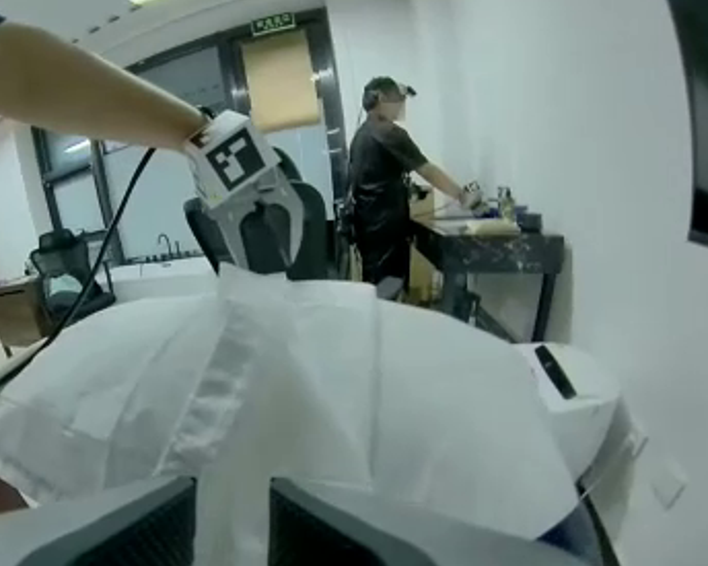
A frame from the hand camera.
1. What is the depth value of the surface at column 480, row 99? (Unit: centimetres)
181.6 cm
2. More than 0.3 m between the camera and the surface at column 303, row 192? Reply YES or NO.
YES
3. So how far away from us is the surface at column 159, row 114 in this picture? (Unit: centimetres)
28.4 cm
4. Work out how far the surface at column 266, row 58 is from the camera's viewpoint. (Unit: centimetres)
243.2 cm
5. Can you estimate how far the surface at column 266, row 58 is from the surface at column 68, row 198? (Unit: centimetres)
271.5 cm
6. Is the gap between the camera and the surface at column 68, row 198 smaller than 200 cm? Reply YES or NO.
NO
